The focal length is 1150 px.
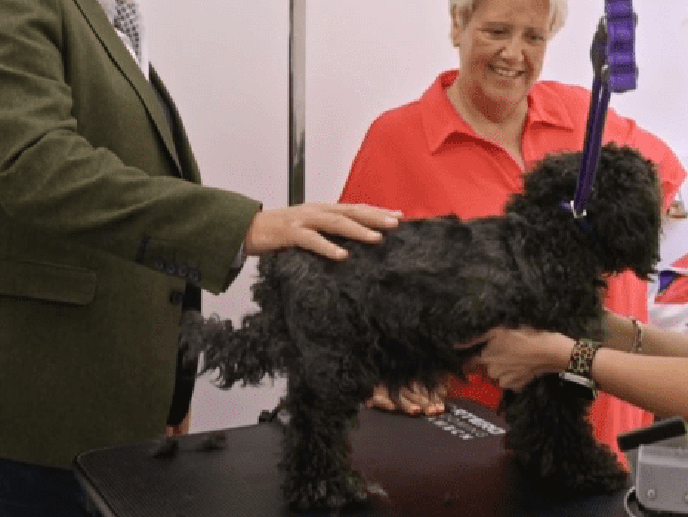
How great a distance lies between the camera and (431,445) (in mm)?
2054

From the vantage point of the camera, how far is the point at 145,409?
2.11 meters

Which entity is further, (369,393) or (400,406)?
(400,406)

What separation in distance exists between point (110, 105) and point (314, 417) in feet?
2.18

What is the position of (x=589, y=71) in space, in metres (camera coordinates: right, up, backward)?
(0.77, 0.58, -3.56)

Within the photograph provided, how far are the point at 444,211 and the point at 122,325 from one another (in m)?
0.79

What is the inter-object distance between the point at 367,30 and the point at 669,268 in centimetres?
108

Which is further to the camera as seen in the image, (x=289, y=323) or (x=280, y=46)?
(x=280, y=46)

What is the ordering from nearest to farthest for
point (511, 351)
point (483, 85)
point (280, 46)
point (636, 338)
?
1. point (511, 351)
2. point (636, 338)
3. point (483, 85)
4. point (280, 46)

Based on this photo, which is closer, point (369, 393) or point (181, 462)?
point (369, 393)

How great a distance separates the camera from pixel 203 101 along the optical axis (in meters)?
3.04

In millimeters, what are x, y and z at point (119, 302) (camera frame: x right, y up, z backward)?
(-393, -77, -2031)

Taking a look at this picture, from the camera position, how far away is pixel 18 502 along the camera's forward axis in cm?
207

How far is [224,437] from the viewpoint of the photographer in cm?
213

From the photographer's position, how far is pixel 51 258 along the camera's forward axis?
1970mm

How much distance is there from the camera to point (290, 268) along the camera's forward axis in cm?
168

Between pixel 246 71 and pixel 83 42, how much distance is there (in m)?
1.15

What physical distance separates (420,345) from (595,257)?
0.29m

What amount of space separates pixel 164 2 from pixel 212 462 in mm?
1395

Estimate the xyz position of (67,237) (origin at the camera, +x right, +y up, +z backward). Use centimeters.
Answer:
(-43, 3, -180)

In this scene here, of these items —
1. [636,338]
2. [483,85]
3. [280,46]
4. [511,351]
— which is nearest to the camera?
[511,351]

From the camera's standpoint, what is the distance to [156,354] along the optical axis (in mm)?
2092

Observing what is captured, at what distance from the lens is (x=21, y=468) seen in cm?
207
